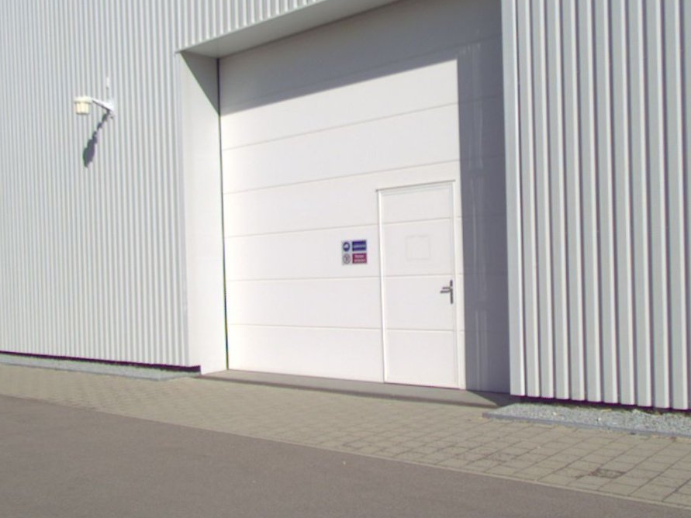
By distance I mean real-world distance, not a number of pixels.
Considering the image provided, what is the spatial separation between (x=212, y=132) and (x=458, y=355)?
193 inches

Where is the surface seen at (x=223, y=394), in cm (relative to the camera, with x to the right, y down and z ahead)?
(-141, 153, 899)

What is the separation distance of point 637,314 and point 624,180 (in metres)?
1.11

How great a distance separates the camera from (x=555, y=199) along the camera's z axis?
22.9 feet

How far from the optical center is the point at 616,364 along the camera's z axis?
21.7ft

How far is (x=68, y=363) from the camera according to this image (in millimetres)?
12808

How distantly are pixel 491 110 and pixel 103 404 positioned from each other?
5373mm

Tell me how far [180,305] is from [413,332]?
3.57m

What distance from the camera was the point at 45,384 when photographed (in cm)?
1061

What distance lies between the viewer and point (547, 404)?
286 inches

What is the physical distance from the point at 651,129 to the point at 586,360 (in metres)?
2.00

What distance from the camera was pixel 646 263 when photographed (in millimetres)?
6468

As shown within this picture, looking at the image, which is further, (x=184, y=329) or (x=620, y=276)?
(x=184, y=329)

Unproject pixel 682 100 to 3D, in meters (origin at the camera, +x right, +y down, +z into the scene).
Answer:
(2.74, -1.25, 6.31)

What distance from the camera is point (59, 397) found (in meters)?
9.47

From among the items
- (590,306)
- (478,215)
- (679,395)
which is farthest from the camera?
(478,215)

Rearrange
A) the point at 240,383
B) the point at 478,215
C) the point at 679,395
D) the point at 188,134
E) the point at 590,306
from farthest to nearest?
the point at 188,134
the point at 240,383
the point at 478,215
the point at 590,306
the point at 679,395

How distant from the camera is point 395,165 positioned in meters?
9.05

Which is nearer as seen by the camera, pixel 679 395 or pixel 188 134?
pixel 679 395

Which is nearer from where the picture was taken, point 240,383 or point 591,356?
point 591,356

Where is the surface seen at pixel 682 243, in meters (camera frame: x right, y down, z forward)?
(2.74, -0.12, 6.27)

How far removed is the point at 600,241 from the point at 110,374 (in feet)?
23.8

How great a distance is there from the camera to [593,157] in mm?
6753
